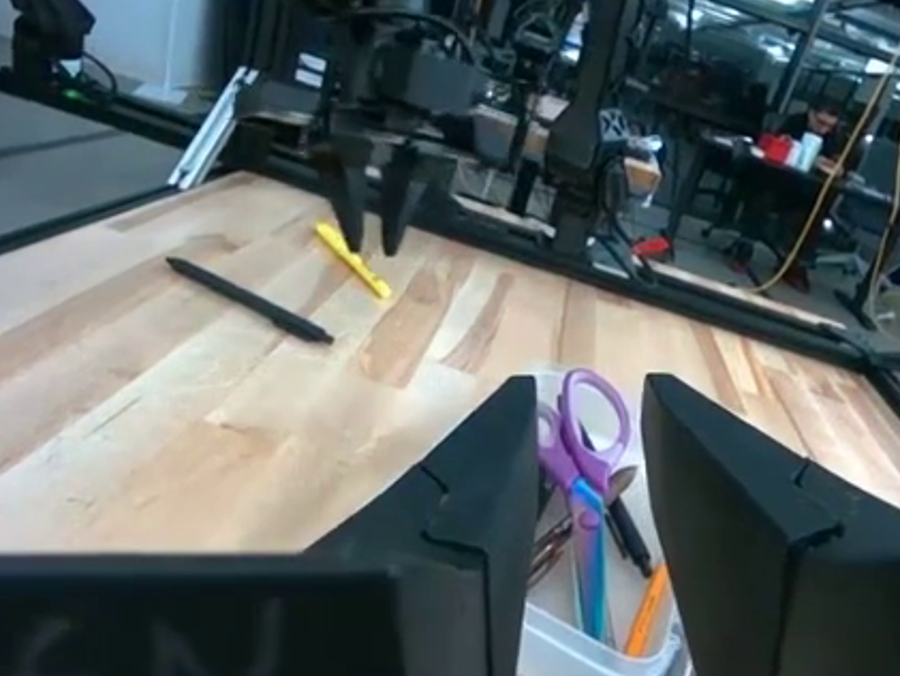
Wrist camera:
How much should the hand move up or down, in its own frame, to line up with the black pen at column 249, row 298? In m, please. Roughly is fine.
Move the gripper 0.12 meters down.
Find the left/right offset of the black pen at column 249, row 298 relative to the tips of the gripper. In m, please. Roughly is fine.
Approximately 0.21 meters to the left.
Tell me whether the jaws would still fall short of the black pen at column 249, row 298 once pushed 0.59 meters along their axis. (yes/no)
No
